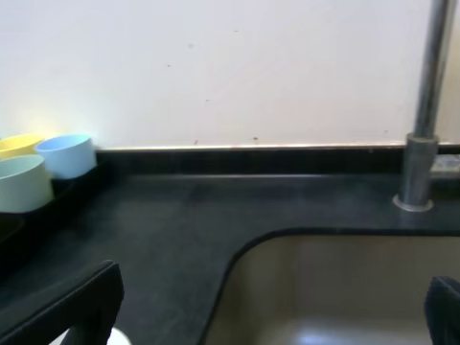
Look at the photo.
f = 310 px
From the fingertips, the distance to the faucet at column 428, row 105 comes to 342mm.
